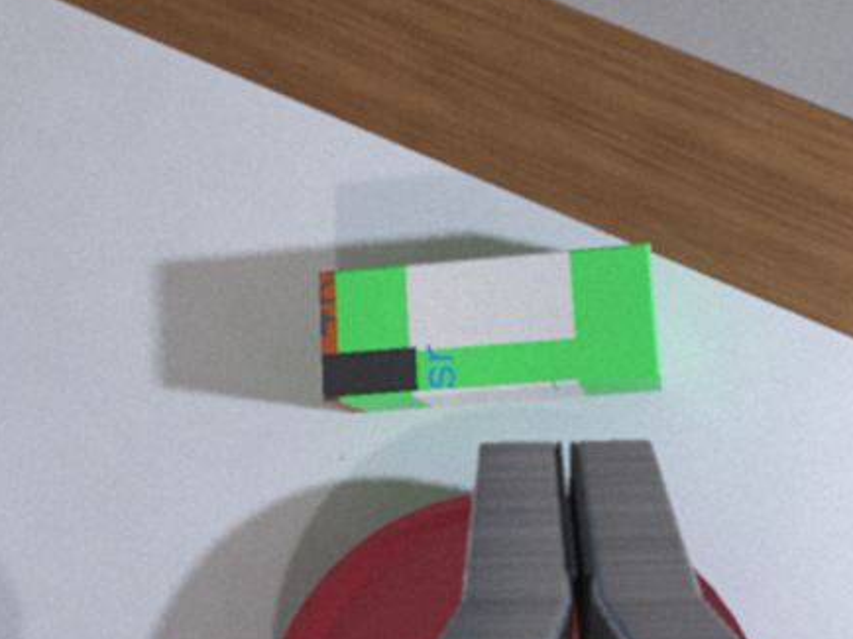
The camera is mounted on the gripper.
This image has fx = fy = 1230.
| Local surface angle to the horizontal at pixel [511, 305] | 0 degrees |
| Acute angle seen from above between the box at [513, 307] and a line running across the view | 3 degrees |
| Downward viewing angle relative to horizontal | 75 degrees |
